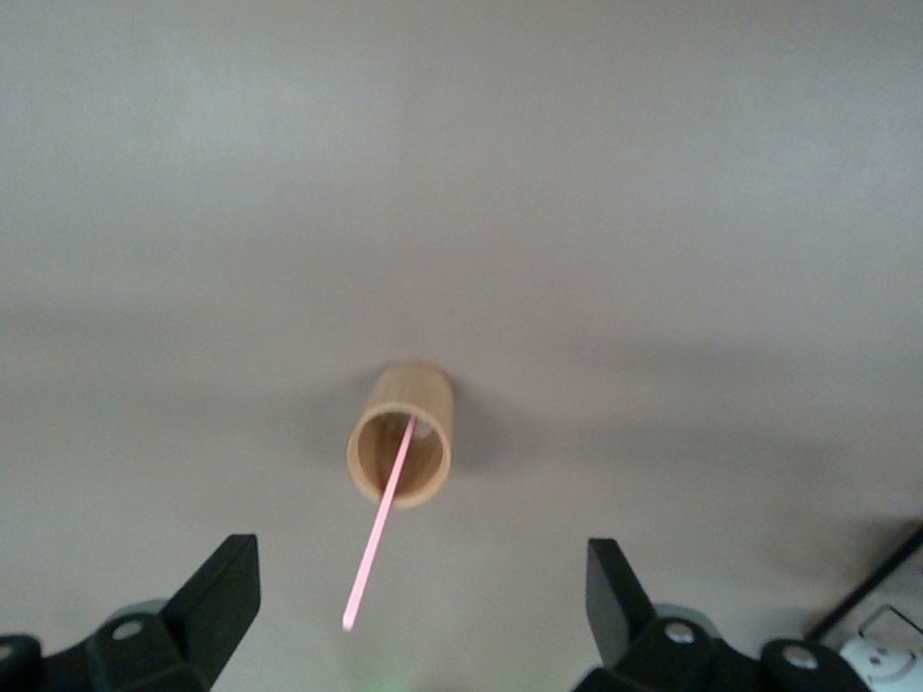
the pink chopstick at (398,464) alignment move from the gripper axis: left: 3.9 centimetres / down: 6.6 centimetres
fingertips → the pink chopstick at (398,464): 28.8 centimetres
